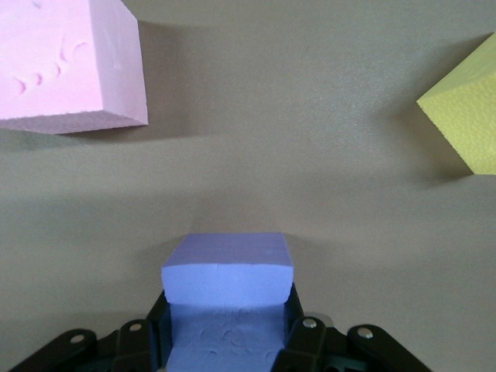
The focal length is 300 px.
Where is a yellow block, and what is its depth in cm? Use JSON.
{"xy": [459, 104], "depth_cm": 15.3}
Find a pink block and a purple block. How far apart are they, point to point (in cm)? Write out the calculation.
Pink block: pixel (71, 67), depth ~ 12.2 cm
Purple block: pixel (240, 270), depth ~ 13.0 cm
Offset across the image ~ 11.0 cm
Depth offset = 13.0 - 12.2 = 0.8 cm
Total distance = sqrt(offset across the image**2 + depth offset**2) = sqrt(11.0**2 + 0.8**2) = 11.0 cm
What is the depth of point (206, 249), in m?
0.15
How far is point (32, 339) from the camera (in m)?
0.20
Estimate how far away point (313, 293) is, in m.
0.19
